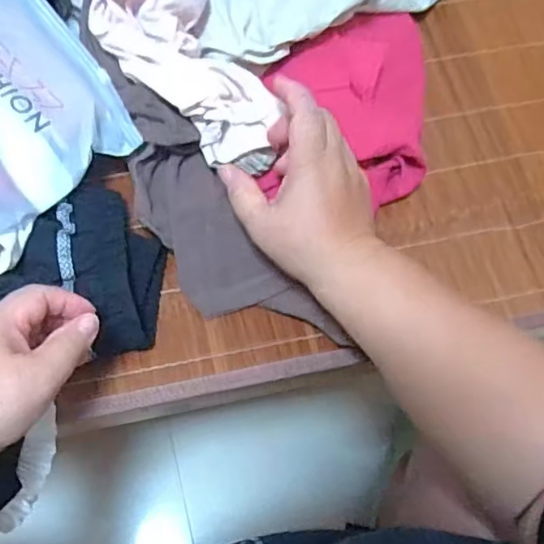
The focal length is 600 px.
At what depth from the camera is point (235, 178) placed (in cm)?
42.0

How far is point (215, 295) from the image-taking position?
462mm

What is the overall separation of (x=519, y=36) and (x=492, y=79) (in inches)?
2.77

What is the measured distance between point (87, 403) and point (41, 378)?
11.0 cm

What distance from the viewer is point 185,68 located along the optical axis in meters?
0.45

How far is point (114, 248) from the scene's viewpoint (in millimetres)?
435

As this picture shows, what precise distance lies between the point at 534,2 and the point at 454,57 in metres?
0.12

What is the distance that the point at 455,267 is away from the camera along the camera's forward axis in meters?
0.50

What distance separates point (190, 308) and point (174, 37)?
0.20 metres

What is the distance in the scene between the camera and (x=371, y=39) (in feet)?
1.74

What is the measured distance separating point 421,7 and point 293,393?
46.9 centimetres

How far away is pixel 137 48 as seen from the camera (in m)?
0.45

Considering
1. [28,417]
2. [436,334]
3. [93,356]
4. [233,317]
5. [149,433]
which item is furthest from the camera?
[149,433]

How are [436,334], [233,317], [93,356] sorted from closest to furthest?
[436,334] < [93,356] < [233,317]

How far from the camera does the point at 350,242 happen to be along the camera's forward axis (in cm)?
38.4

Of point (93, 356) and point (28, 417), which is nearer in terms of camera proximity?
point (28, 417)

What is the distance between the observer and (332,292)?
1.269ft

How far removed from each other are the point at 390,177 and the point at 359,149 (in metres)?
0.04

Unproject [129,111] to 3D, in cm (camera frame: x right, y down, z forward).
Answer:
(-11.2, -12.0, 46.8)

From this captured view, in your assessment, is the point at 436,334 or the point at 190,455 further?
the point at 190,455

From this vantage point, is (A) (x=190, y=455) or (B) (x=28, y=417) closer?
(B) (x=28, y=417)

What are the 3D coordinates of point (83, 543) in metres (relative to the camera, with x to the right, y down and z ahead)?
(-0.256, 0.368, 0.752)

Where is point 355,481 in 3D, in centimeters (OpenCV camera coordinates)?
(10.7, 28.2, 78.4)
